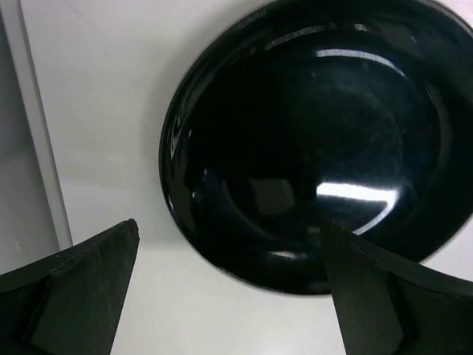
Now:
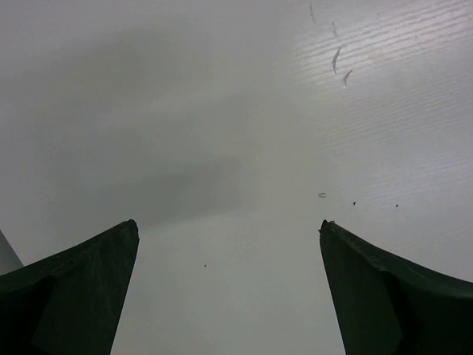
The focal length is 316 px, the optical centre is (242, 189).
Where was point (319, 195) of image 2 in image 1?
out of view
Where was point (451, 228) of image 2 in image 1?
out of view
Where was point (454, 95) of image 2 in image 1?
out of view
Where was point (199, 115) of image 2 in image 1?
out of view
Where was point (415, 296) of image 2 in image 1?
on the gripper
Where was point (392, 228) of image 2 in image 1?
out of view
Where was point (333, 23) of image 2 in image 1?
out of view
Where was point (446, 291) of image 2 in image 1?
on the gripper
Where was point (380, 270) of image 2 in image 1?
on the gripper
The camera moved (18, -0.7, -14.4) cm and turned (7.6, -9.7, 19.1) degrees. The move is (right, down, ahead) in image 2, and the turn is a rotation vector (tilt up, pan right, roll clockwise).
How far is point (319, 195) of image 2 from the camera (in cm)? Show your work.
Match in image 1: out of view, so can't triangulate
Estimated depth ≈ 29.1 cm
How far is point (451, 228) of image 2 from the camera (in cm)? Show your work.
Match in image 1: out of view, so can't triangulate
Estimated depth ≈ 30.2 cm
